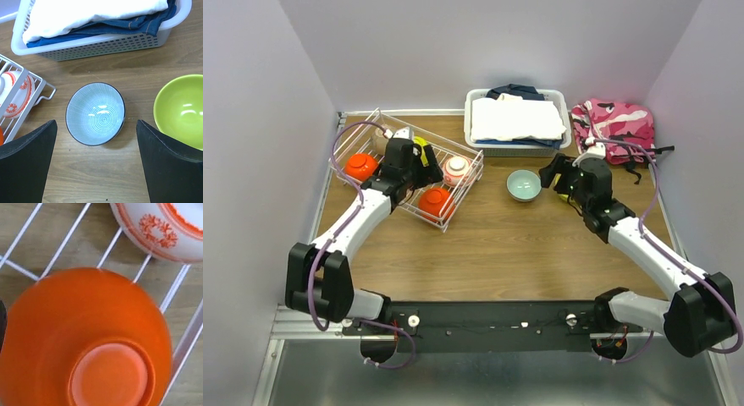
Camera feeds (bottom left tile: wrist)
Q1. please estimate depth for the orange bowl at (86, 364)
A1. 0.192m

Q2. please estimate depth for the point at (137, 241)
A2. 0.241m

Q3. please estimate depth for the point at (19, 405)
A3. 0.207m

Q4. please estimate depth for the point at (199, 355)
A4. 0.329m

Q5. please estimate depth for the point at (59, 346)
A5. 0.195m

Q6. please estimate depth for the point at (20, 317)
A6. 0.211m

